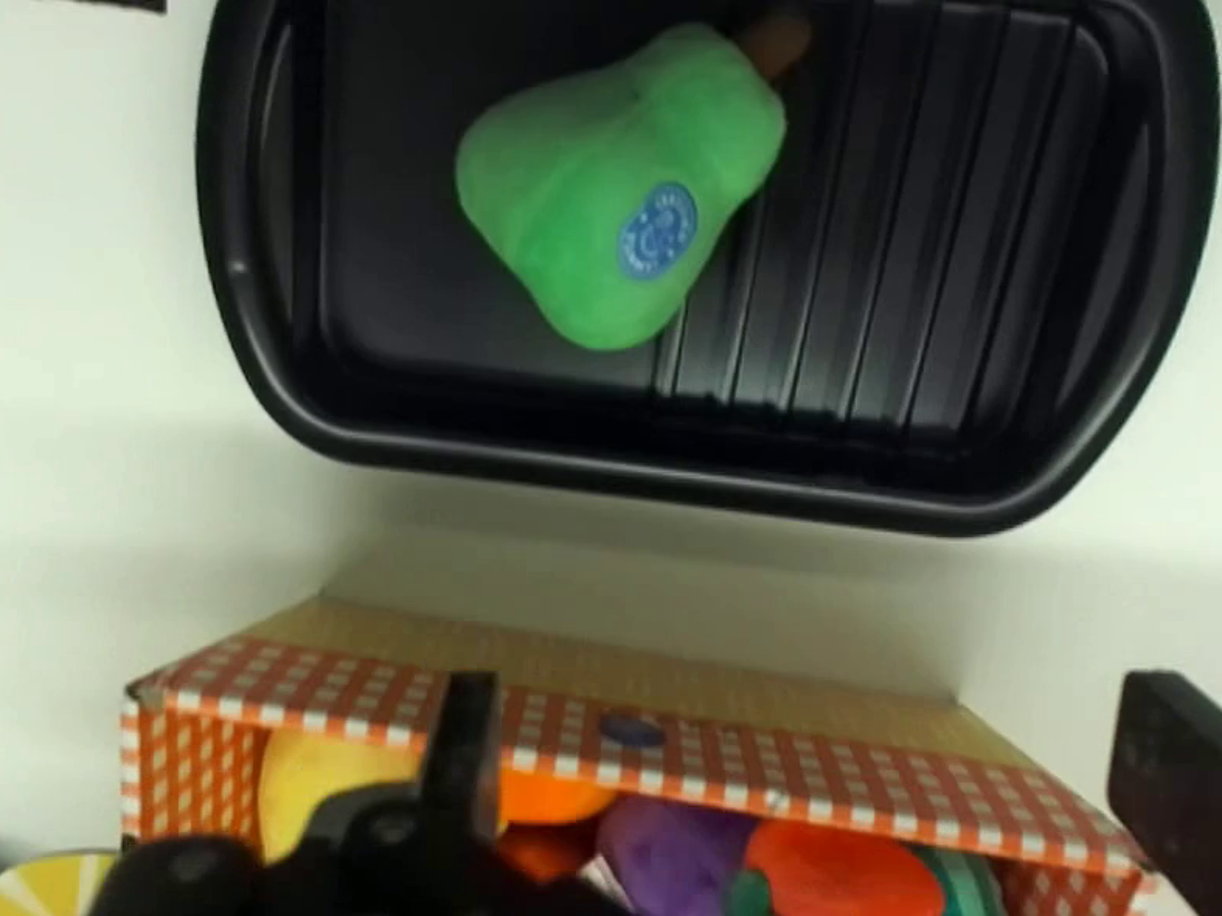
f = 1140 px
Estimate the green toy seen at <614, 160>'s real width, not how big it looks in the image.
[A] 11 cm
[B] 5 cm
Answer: B
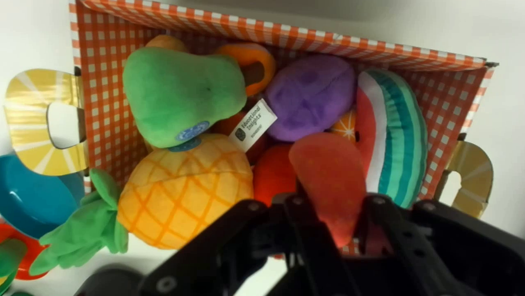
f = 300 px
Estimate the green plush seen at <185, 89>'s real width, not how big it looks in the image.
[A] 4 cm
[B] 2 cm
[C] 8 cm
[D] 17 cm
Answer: C
